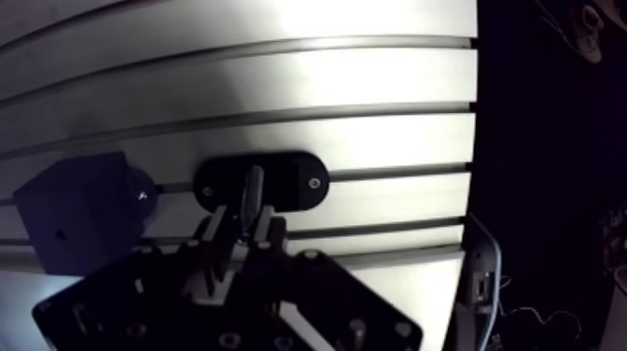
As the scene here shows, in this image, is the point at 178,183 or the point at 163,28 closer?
the point at 163,28

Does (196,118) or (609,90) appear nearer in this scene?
(196,118)

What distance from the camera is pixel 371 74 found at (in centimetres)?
24.2

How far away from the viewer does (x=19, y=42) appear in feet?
0.724

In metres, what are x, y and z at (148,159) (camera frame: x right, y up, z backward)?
(-0.128, 0.021, -0.265)

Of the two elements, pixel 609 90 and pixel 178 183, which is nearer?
pixel 178 183

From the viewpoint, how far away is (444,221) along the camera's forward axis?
29.9 cm

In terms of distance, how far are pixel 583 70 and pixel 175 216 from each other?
5.253 feet

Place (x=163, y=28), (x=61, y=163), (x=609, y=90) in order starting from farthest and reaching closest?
1. (x=609, y=90)
2. (x=61, y=163)
3. (x=163, y=28)

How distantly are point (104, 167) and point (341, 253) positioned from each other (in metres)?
0.205

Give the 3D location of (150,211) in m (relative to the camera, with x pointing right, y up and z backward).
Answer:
(-0.131, -0.022, -0.274)

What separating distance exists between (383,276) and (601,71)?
1570 mm

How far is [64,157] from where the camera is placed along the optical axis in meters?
0.261

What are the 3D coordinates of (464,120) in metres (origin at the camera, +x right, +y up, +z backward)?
(0.120, 0.050, -0.257)

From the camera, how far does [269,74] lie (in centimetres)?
24.1

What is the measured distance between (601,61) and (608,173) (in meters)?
0.563

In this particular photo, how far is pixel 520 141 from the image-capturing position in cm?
125.3

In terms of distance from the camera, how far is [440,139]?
0.263m

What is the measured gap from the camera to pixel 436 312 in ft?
1.048

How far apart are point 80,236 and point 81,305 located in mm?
147

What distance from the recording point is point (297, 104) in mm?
250

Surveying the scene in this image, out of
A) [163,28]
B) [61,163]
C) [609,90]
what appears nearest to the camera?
[163,28]

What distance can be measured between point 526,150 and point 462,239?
1237 millimetres
